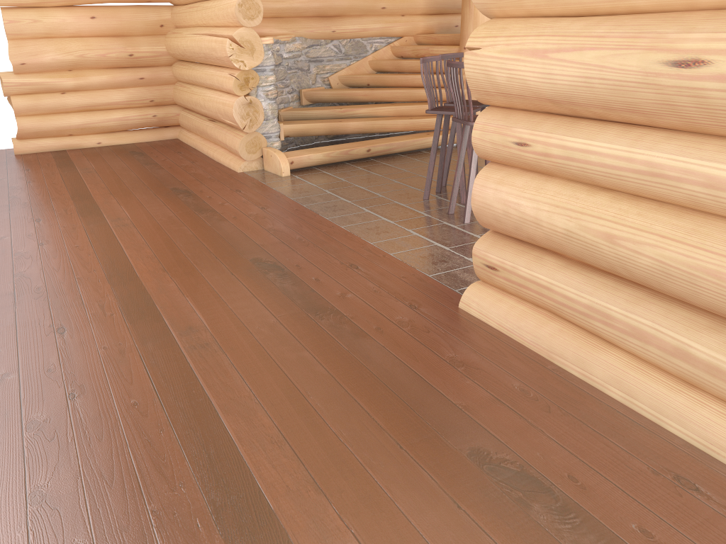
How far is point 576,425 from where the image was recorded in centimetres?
268

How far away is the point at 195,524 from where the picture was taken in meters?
2.21

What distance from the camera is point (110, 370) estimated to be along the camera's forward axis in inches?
127

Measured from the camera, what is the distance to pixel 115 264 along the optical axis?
4691 millimetres

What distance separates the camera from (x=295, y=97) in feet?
28.9

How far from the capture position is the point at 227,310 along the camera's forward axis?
3871 millimetres

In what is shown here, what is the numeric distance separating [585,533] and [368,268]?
2614 mm

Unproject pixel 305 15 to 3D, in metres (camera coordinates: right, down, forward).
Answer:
(-0.79, -3.51, 8.60)

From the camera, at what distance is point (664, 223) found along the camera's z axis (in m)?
2.57

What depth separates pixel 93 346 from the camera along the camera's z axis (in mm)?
3485

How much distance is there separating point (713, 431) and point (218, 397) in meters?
2.12

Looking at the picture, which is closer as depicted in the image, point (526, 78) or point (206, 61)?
point (526, 78)

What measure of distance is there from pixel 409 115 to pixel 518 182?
5.64m

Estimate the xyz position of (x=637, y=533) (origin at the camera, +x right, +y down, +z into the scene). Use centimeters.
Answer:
(92, 88, 211)

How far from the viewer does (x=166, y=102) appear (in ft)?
32.3

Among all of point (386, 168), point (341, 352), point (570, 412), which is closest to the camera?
point (570, 412)

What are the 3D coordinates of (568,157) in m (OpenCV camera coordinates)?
(0.96, -0.53, 2.93)

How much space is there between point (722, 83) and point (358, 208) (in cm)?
395

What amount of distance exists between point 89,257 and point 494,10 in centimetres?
344

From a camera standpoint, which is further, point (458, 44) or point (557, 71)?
point (458, 44)

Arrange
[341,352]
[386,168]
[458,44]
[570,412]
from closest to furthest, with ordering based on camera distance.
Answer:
[570,412], [341,352], [386,168], [458,44]

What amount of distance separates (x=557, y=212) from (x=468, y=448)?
1227 mm

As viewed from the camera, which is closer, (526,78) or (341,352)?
(526,78)
